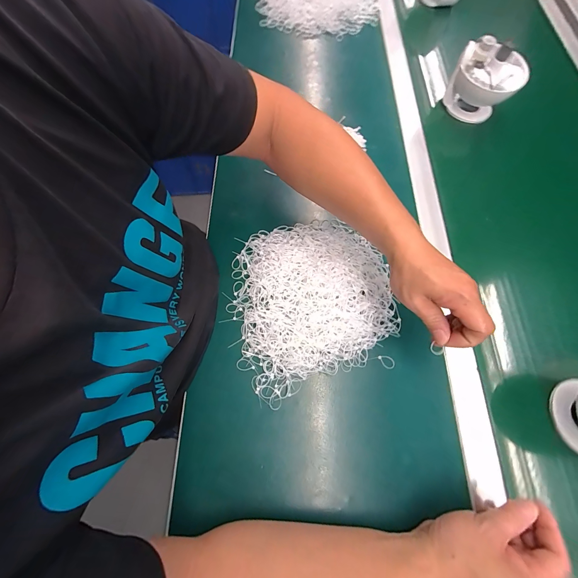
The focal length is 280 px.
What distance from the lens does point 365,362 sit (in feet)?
1.201

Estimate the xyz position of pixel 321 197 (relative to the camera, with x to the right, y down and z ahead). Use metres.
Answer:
(0.040, -0.114, 0.342)

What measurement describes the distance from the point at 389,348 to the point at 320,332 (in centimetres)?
10.2

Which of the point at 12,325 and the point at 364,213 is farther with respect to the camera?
the point at 364,213

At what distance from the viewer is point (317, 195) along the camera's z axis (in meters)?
0.345

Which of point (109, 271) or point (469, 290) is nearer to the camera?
point (109, 271)

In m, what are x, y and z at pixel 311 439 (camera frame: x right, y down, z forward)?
(0.028, 0.186, 0.339)

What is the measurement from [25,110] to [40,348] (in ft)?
0.448

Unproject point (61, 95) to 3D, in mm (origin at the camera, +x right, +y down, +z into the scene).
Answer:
(-137, -116, 165)

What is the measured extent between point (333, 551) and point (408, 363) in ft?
0.730

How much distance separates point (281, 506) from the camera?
304 mm

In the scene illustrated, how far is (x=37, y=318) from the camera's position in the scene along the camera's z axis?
163mm

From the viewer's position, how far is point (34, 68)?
0.504ft

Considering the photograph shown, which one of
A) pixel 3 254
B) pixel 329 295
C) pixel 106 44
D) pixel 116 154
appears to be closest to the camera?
pixel 3 254

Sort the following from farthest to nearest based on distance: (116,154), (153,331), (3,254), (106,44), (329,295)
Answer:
1. (329,295)
2. (153,331)
3. (116,154)
4. (106,44)
5. (3,254)

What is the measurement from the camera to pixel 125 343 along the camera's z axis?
242 mm

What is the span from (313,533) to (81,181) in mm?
372

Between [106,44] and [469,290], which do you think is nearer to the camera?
[106,44]

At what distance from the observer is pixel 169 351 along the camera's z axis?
0.872 ft

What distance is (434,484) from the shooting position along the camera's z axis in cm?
32.1

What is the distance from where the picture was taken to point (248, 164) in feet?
1.520

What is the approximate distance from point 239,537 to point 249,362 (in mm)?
175

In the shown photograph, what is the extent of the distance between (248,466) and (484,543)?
9.35 inches
